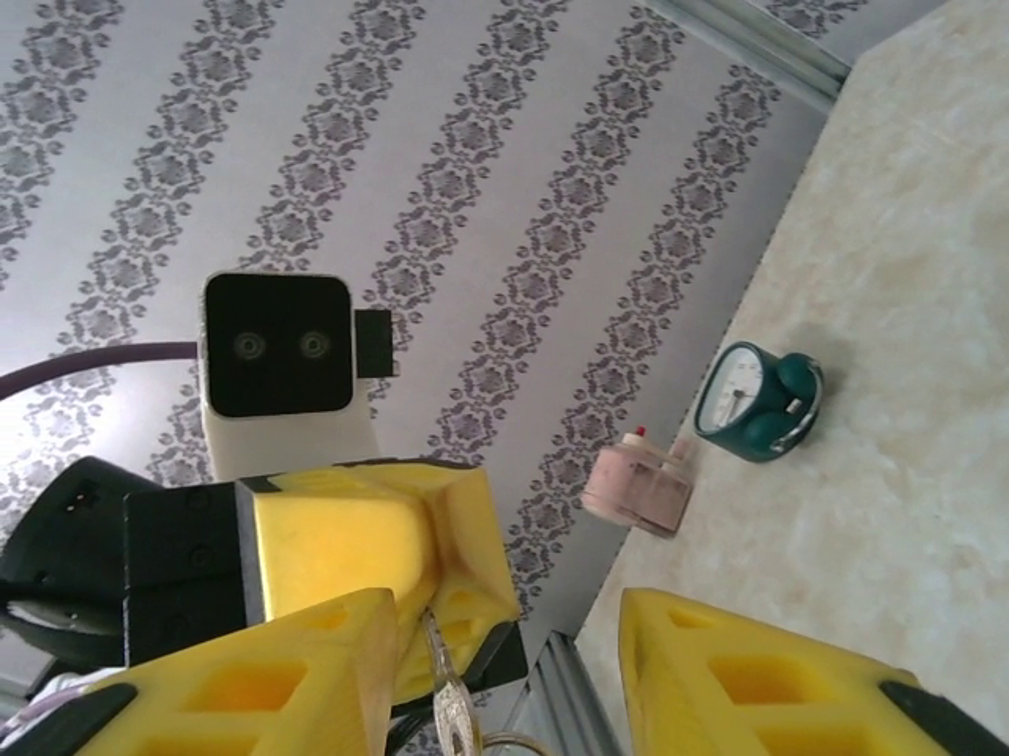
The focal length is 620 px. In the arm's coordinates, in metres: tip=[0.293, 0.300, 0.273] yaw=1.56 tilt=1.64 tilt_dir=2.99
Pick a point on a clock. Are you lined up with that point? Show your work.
Clock: at (760, 403)
Spot straight below the gripper: right of the picture
Gap right in the picture ≈ 0.009 m, ignoring height (the point only appears left of the landing spot because of the viewpoint)
Gap up in the picture ≈ 0.351 m
Picture right, in the arm's axes = (cos(yaw), sin(yaw)) = (cos(1.56), sin(1.56)) = (0.011, 1.000)
Picture up, in the arm's axes = (-sin(yaw), cos(yaw)) = (-1.000, 0.011)
Move = gap right × picture right + gap up × picture up = 0.009 × (0.011, 1.000) + 0.351 × (-1.000, 0.011) = (-0.351, 0.013) m
Goal = tip + move = (0.293, 0.300) + (-0.351, 0.013) = (-0.058, 0.313) m
Length of the move = √((-0.351)² + 0.013²) = 0.351 m
Lined up (within 0.02 m)? 0.351 ≥ 0.02, so no
